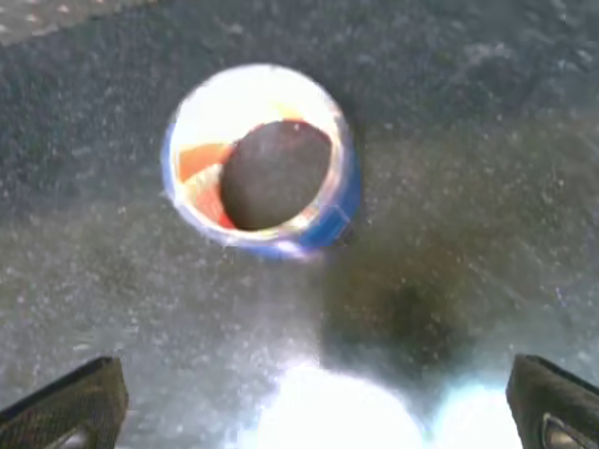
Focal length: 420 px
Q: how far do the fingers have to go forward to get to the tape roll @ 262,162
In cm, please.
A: about 16.4cm
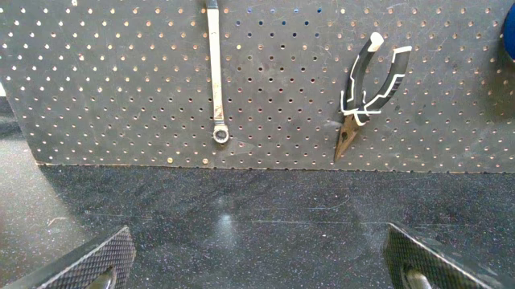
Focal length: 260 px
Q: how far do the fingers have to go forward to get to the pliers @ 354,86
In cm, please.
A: about 25.5cm
